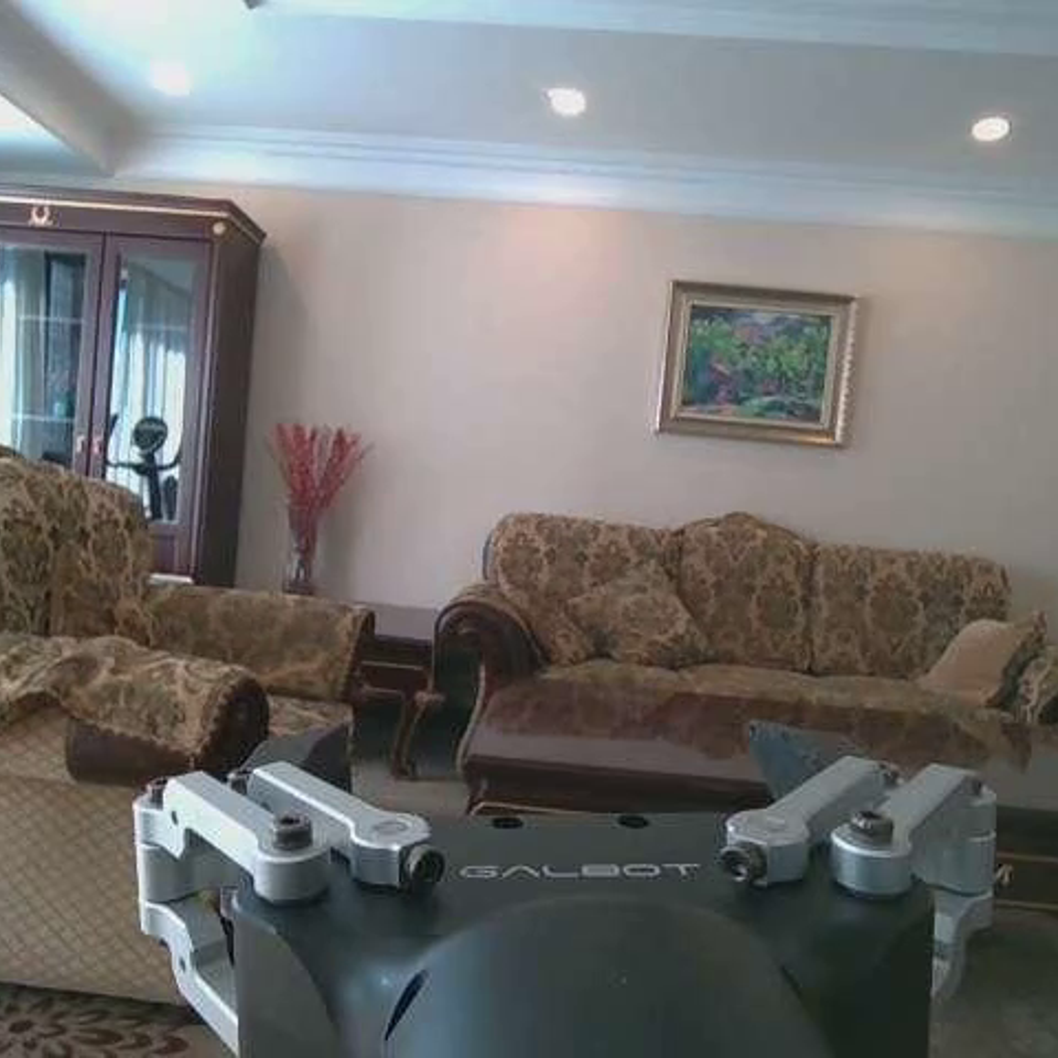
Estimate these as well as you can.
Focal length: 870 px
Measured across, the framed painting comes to 76.6 cm.
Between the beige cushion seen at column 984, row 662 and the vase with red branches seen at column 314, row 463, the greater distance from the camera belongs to the vase with red branches.
